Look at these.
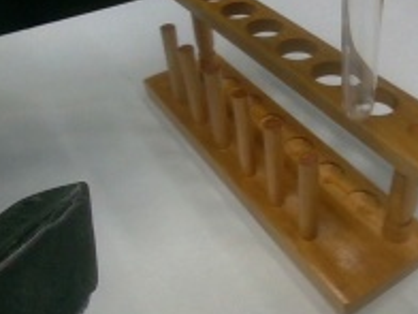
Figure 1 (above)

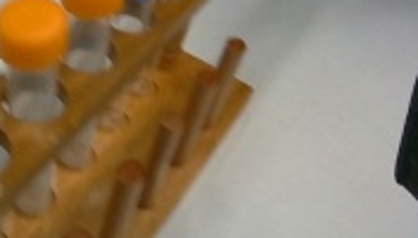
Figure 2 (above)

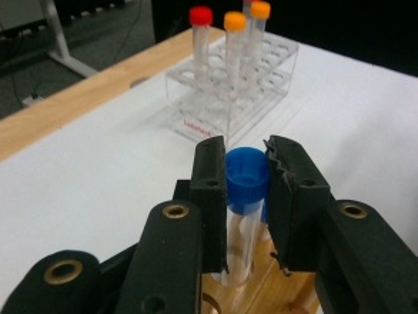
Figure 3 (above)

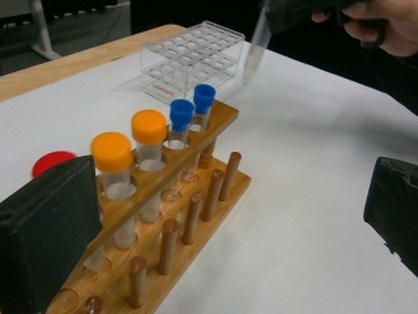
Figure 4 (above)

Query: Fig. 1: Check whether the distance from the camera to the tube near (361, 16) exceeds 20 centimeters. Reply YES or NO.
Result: NO
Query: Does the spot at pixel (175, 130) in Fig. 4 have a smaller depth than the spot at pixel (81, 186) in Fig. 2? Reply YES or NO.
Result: YES
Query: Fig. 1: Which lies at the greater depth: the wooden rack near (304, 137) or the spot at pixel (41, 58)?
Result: the spot at pixel (41, 58)
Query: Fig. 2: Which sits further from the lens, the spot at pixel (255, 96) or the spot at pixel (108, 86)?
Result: the spot at pixel (255, 96)
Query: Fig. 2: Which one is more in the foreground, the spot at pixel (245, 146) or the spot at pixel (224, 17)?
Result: the spot at pixel (245, 146)
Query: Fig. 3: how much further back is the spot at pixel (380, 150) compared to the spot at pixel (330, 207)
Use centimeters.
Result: ~27.3 centimeters
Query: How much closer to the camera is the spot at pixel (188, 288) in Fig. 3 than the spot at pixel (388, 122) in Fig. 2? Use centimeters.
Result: 28.6 centimeters
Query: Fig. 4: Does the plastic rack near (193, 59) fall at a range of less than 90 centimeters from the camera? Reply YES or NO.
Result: YES
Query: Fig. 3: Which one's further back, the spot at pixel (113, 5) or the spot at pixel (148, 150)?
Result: the spot at pixel (113, 5)
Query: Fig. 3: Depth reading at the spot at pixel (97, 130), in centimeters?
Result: ~35.8 centimeters
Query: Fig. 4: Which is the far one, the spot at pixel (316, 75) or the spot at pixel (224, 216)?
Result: the spot at pixel (316, 75)
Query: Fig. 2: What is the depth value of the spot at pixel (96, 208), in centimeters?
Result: ~22.8 centimeters
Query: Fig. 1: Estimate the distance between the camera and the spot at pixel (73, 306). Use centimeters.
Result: ~8.5 centimeters
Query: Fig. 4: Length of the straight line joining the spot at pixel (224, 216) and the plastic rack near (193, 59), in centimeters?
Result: ~21.4 centimeters
